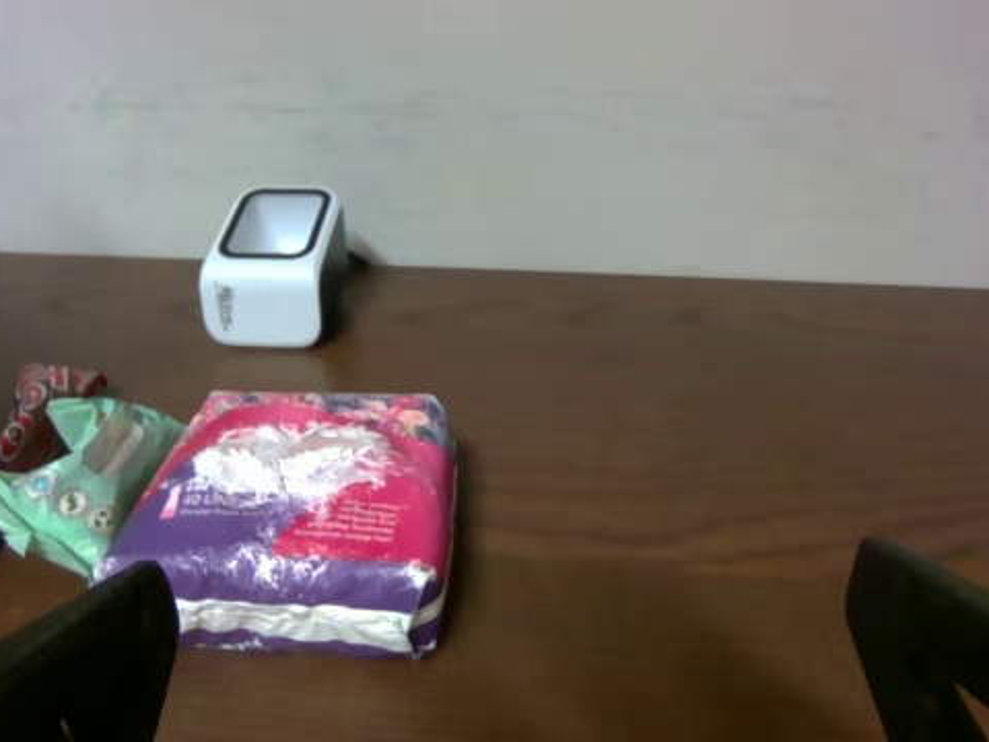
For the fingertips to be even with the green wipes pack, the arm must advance 16.5 cm.
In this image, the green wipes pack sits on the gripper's left.
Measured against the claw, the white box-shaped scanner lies left.
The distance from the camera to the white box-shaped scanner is 46.9 cm.
